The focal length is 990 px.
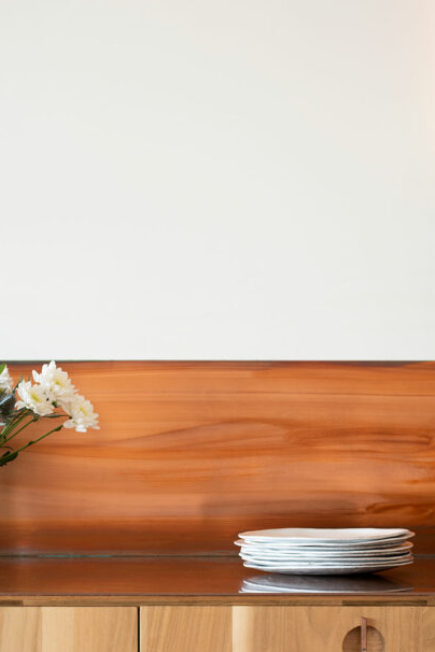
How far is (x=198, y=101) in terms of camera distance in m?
1.83

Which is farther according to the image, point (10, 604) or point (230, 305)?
point (230, 305)

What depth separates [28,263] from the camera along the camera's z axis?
1.78 metres

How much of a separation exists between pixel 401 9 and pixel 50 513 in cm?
113

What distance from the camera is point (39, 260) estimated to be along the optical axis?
1.79m

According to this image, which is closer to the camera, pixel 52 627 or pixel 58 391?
pixel 52 627

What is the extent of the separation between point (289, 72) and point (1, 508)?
3.12 feet

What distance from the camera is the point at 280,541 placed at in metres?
1.47

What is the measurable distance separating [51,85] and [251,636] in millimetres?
1042

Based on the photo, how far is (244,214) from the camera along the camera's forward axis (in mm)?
1819

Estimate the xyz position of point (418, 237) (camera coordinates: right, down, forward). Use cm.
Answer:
(37, -16, 185)

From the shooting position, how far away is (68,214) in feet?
5.89

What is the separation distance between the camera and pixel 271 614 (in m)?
1.34

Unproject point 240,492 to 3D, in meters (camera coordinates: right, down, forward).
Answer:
(0.04, 0.30, 1.78)

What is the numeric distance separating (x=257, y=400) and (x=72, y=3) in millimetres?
802

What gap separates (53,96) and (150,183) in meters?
0.24

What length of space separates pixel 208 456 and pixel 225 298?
29 cm

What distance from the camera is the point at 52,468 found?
175cm

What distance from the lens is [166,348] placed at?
70.6 inches

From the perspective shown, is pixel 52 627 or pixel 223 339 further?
pixel 223 339

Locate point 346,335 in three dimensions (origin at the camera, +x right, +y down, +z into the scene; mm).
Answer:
(233, 17, 1826)

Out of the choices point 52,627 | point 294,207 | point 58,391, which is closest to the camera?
point 52,627

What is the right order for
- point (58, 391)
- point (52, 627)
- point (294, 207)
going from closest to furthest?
point (52, 627)
point (58, 391)
point (294, 207)
